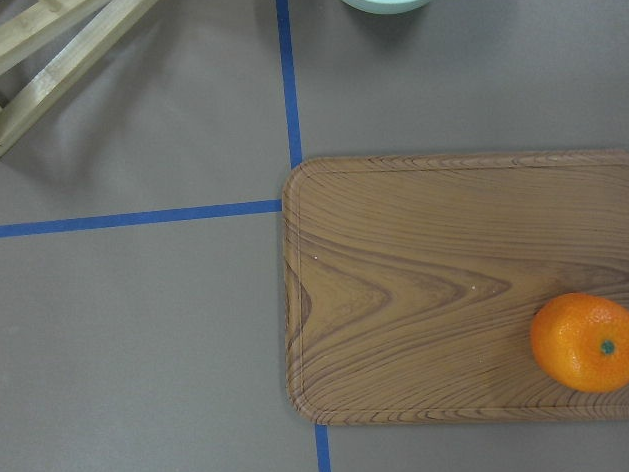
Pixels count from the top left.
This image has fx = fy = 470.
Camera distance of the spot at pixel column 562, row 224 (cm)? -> 37.4 cm.
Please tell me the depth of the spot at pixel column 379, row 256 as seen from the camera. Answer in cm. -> 37.8 cm.
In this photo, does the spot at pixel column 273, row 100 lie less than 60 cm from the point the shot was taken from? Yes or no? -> Yes.
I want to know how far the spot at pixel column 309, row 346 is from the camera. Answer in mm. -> 377 mm.
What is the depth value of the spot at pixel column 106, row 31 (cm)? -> 38.5 cm.
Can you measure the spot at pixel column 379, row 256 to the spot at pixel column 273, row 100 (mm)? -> 159 mm.
